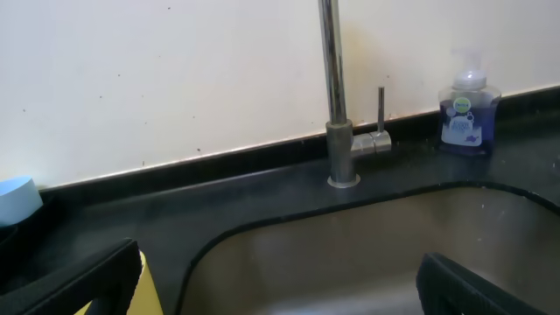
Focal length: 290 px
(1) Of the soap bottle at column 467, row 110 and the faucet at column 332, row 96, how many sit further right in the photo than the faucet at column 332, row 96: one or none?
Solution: one
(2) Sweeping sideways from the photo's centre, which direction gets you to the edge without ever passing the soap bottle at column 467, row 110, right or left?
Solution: left
